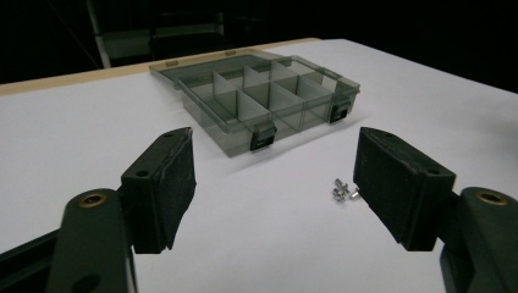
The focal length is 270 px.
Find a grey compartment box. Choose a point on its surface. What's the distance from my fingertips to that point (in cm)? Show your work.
Where the fingertips would meet: at (282, 151), depth: about 11.2 cm
Grey compartment box: at (259, 94), depth: about 33.5 cm
Forward = object depth - fingertip depth = 33.5 - 11.2 = 22.3 cm
Right of the fingertips: about -0.9 cm
Down from the fingertips: about -6.8 cm
Straight-line distance = sqrt(forward^2 + right^2 + down^2) = sqrt(22.3^2 + (-0.9)^2 + (-6.8)^2) = 23.3 cm
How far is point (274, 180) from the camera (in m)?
0.253
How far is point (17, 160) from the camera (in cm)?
25.4
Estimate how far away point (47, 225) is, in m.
0.199
